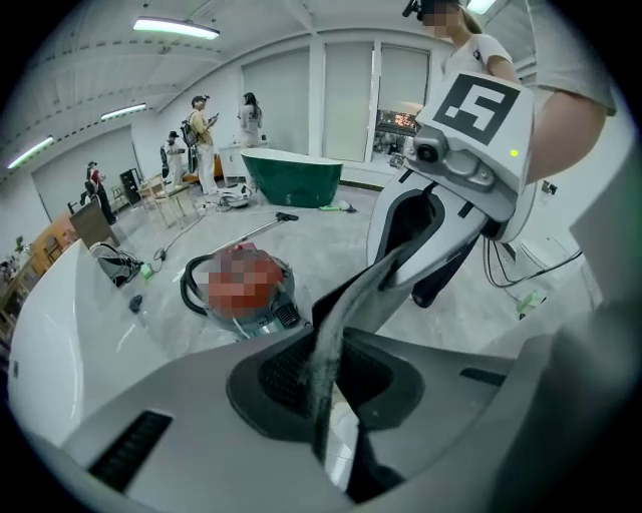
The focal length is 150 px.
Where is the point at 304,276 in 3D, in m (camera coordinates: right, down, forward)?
(-0.092, 0.135, 0.950)

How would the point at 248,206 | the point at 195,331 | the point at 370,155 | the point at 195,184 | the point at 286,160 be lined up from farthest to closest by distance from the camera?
the point at 195,184 > the point at 370,155 > the point at 248,206 > the point at 286,160 > the point at 195,331

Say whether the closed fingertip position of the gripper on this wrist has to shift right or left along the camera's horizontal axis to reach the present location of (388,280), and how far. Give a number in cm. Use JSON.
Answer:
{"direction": "right", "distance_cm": 5.0}

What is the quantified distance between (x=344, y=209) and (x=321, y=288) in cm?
110.9

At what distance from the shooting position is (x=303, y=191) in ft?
5.230

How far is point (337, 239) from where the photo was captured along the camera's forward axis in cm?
125.8

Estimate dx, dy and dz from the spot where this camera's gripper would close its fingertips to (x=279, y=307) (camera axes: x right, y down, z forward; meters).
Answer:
(-0.107, 0.079, 0.252)

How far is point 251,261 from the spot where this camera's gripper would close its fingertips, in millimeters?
366

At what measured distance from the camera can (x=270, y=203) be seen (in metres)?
1.790

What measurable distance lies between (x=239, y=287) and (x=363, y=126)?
9.394 feet

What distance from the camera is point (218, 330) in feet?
2.135

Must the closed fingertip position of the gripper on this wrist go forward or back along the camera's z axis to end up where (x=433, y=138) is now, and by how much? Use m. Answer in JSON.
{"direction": "back", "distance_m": 0.035}

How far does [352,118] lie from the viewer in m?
1.944

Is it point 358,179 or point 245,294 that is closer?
point 245,294

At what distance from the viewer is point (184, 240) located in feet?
3.970

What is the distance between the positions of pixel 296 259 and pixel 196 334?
2.532 ft

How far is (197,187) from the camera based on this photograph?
2.654 metres

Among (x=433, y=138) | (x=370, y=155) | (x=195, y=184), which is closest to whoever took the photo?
(x=433, y=138)

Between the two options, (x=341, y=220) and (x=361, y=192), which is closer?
(x=341, y=220)

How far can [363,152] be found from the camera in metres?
2.222

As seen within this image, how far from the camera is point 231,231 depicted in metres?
1.325

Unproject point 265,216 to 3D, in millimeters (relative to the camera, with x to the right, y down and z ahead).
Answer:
(-570, -405, 1535)

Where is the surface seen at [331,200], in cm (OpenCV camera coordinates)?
(15.5, -66.2, 178.5)

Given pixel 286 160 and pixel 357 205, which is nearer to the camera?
pixel 286 160

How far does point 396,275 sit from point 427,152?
9.8cm

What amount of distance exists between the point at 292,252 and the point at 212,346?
0.775 m
